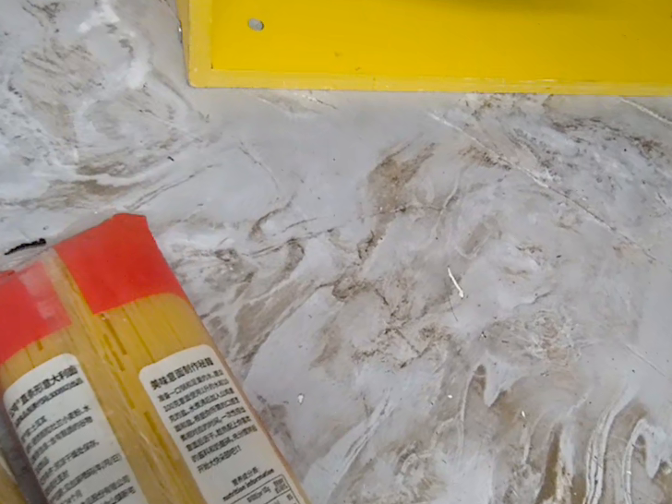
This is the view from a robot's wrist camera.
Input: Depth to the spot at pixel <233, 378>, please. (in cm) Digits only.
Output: 27.2
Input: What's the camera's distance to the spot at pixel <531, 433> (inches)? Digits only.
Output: 12.0
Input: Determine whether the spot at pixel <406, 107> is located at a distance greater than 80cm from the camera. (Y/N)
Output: N.
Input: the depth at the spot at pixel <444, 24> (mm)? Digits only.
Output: 442
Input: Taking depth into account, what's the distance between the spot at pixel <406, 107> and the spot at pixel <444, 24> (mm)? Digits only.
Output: 73
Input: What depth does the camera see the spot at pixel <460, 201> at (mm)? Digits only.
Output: 377
